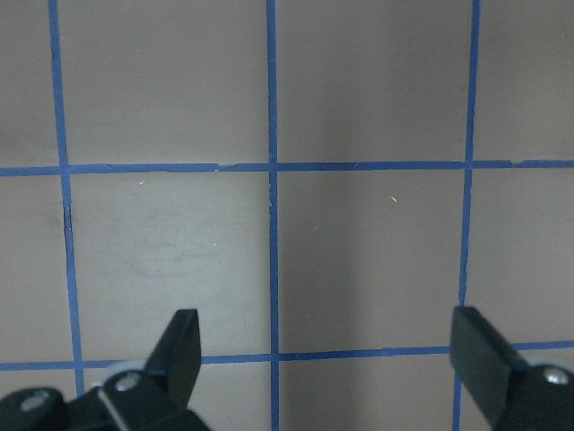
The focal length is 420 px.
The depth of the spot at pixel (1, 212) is 48 cm.
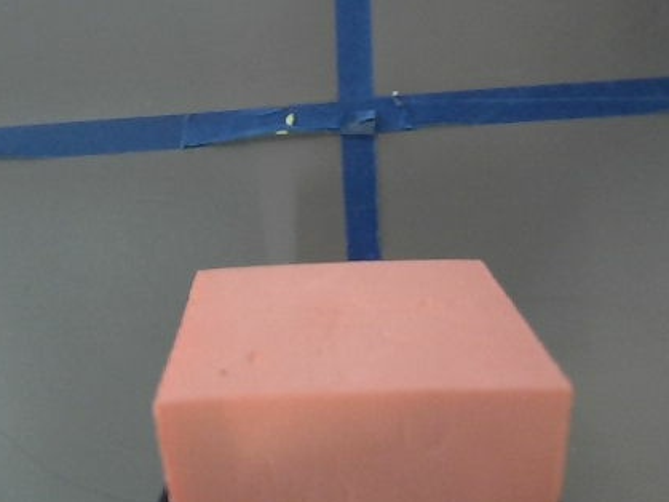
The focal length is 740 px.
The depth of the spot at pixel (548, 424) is 11 cm.
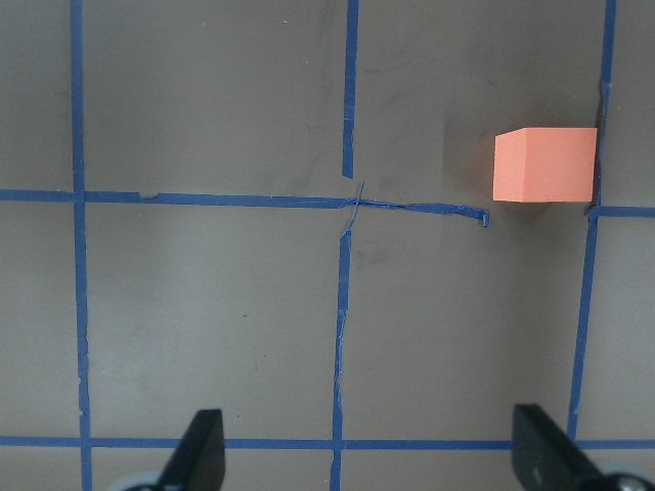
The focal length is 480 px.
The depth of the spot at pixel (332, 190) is 44 cm.
